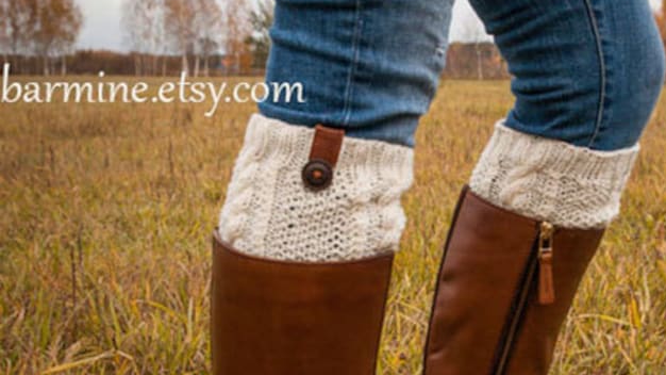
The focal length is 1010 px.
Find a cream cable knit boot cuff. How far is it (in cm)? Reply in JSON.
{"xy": [311, 212], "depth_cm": 83.2}
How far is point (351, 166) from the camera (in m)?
0.824
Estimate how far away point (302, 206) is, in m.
0.831
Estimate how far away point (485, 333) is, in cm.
110.0
